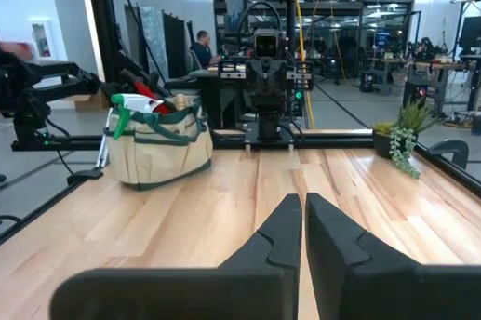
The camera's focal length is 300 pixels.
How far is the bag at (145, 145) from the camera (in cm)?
52.9
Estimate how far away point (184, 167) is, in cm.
57.2
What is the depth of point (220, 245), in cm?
39.6
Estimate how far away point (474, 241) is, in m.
0.402
